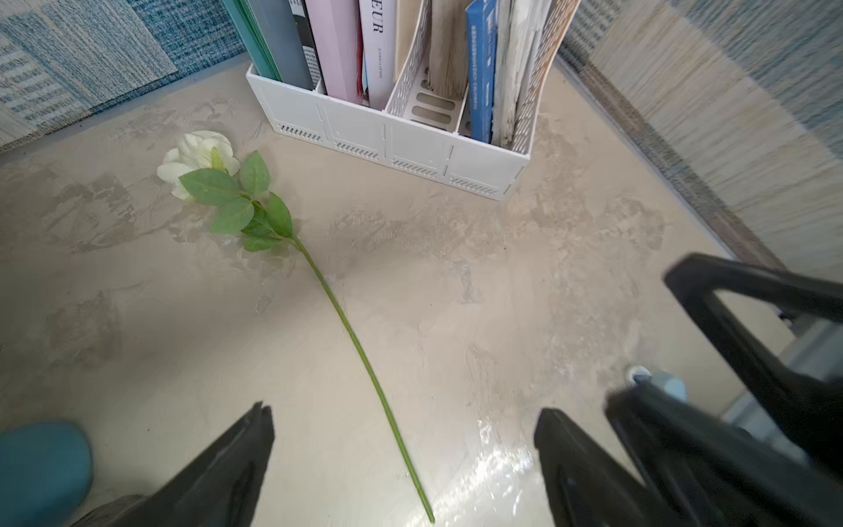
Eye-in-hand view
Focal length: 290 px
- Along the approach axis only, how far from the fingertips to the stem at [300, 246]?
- around 26.2 cm
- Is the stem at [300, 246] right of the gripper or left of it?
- left
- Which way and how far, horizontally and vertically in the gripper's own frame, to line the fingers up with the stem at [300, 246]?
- left 13.0 cm / down 6.3 cm
